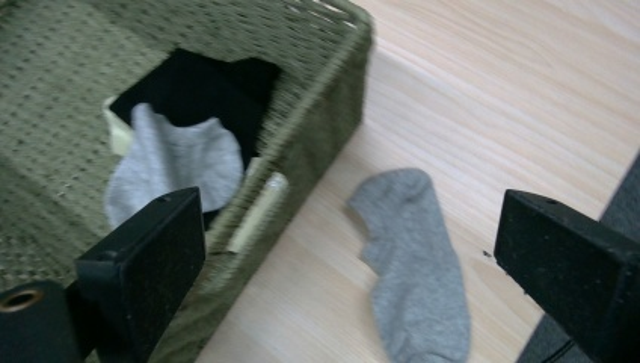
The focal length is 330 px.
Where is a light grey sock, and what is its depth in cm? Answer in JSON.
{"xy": [420, 313], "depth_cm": 24.4}
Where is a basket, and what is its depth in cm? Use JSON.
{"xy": [80, 47], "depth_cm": 32.1}
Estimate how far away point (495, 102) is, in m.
0.269
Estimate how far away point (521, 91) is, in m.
0.268
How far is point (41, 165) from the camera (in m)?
0.299
